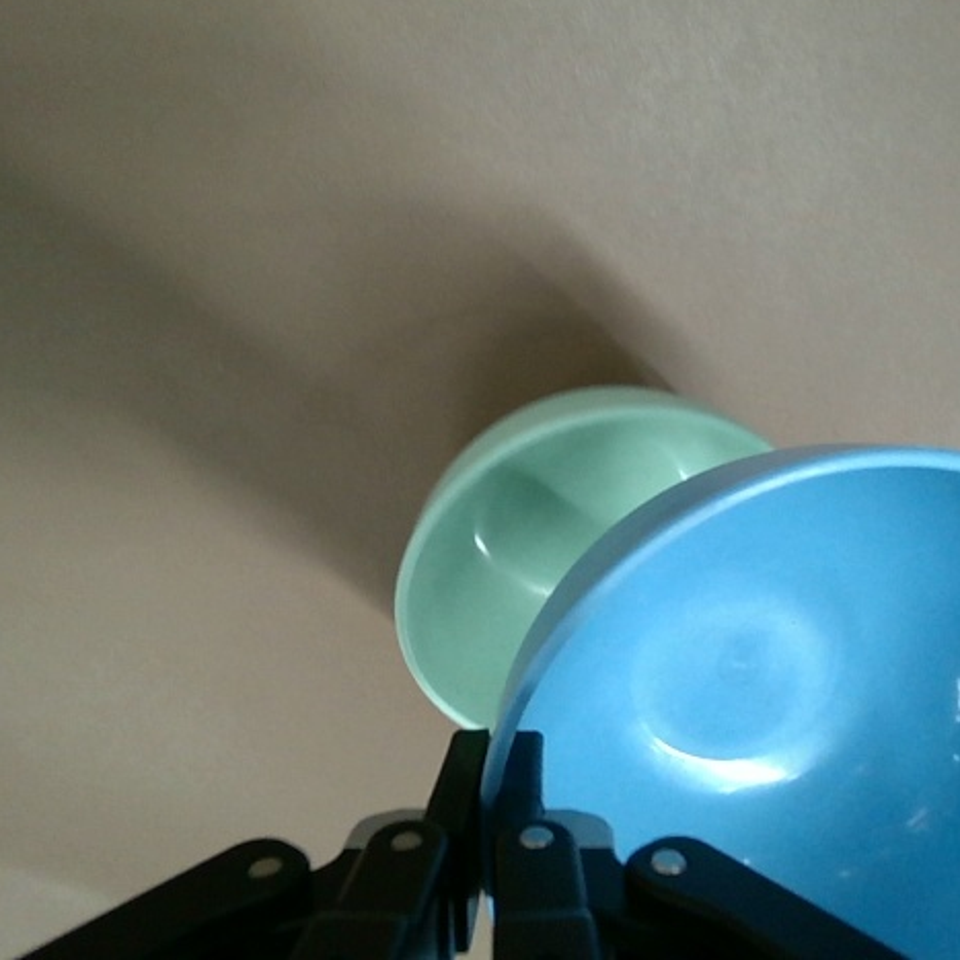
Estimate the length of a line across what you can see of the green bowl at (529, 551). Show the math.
True span ≈ 11.3 cm
Edges: (405, 662), (669, 397)
Span in pixels = √((669 − 405)² + (662 − 397)²) = 374 px
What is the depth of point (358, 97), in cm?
21.3
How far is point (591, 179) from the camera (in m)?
0.233
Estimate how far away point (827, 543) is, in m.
0.168
